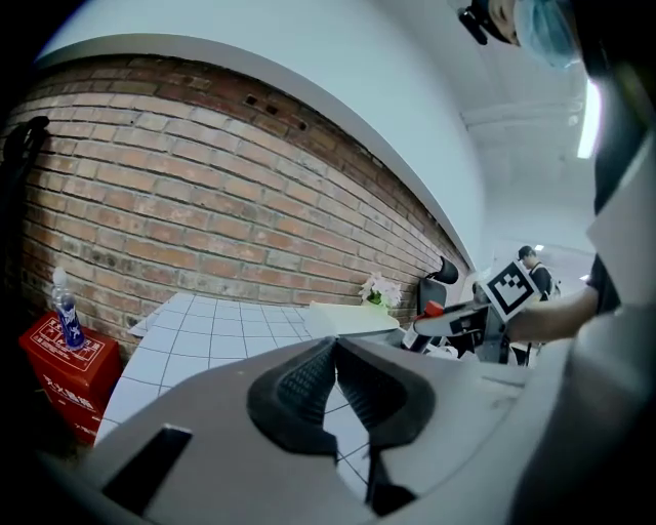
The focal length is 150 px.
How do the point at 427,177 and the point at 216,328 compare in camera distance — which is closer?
the point at 216,328

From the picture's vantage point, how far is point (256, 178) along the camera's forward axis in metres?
0.405

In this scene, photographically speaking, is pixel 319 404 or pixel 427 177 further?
pixel 427 177

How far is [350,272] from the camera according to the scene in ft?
2.171

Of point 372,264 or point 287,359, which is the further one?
point 372,264

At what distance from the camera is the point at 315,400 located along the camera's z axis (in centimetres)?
7.6

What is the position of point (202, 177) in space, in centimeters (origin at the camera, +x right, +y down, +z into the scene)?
(-35.0, -23.1, 32.4)

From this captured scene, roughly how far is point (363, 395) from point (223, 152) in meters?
0.572

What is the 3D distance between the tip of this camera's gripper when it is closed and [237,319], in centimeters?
35.1

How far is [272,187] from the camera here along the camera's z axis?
43.4 cm

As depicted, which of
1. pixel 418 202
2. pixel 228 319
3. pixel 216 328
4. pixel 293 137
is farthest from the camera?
pixel 418 202

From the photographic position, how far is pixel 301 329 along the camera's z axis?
1.334 ft

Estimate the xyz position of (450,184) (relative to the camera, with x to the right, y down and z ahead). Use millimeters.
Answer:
(798, -515, 809)

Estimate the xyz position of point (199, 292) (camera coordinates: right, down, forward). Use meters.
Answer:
(-0.382, 0.091, 0.371)

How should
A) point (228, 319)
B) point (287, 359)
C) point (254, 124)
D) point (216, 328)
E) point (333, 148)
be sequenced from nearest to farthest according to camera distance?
point (287, 359) < point (216, 328) < point (228, 319) < point (254, 124) < point (333, 148)

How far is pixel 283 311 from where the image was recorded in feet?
1.583

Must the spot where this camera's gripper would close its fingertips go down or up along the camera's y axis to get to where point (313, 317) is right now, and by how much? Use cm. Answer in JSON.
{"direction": "down", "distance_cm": 9.4}

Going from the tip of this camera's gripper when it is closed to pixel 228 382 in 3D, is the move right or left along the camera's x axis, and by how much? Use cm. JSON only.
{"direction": "left", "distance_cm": 5.2}

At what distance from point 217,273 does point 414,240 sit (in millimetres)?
1022

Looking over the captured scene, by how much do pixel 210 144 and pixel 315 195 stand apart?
1.203ft

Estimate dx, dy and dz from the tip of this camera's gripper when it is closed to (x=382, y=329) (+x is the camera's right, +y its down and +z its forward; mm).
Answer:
(134, 129, 273)

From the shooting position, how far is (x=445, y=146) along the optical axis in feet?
2.358

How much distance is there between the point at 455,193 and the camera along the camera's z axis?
886 millimetres

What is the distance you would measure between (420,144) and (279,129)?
2.076 ft

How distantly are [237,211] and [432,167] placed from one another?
90.6 centimetres

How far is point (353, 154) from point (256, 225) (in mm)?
476

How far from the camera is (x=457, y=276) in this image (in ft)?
3.207
